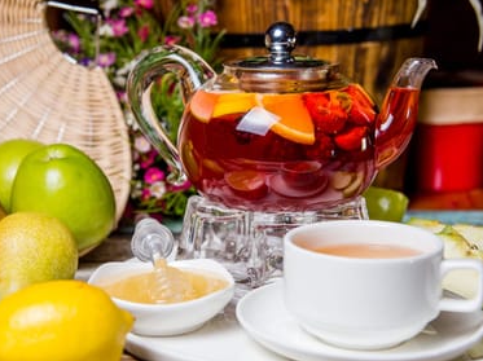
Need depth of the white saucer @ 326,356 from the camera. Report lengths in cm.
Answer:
Roughly 84.5 centimetres from the viewpoint.
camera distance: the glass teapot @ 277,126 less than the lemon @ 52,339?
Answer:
no
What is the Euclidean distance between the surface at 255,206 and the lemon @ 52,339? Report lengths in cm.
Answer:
approx 23.1 centimetres
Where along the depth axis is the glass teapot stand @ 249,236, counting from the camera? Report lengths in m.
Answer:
I'd say 1.020 metres.
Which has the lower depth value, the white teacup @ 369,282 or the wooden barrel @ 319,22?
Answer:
That would be the white teacup.
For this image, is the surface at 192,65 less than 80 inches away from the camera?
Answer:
yes
